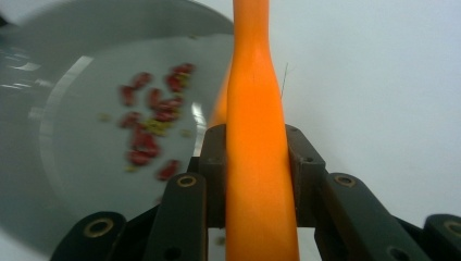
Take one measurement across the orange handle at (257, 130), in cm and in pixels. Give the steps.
Physical size ≈ 2.2 cm
Opposite edges: (226, 130), (284, 130)
Apparent size = 284 - 226 = 58 px
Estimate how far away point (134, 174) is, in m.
0.149
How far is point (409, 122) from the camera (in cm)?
16.1
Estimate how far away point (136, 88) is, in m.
0.176
